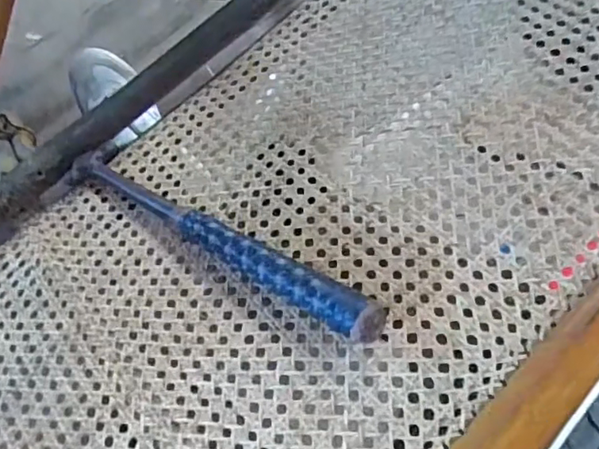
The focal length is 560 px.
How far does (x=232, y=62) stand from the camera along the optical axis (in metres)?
0.531

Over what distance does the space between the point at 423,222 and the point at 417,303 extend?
0.062 m

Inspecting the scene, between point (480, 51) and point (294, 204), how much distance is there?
0.645 feet

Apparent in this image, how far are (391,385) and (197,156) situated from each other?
255mm

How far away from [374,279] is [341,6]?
0.276m

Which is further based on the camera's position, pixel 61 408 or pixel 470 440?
pixel 61 408

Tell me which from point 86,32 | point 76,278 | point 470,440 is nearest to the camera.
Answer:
point 470,440

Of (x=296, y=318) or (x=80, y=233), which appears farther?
(x=80, y=233)

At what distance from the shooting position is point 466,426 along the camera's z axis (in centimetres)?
33.7

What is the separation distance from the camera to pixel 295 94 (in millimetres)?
493

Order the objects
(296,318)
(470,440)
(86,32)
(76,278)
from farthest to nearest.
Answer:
(86,32), (76,278), (296,318), (470,440)

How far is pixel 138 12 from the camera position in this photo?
867 millimetres

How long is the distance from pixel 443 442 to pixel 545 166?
0.206 m

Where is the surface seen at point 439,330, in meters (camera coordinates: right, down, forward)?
(0.091, 0.069, 0.368)

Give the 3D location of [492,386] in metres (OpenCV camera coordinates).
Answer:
(0.118, 0.100, 0.345)

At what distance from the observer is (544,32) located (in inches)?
17.71

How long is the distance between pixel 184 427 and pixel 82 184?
24.1 centimetres

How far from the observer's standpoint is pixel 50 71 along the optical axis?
818 mm

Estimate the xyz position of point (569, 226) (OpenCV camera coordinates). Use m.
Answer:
(0.184, 0.001, 0.383)

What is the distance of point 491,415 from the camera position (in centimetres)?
33.7

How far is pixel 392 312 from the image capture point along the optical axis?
14.98 inches

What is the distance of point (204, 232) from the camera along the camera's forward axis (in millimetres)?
418

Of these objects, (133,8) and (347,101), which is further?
(133,8)
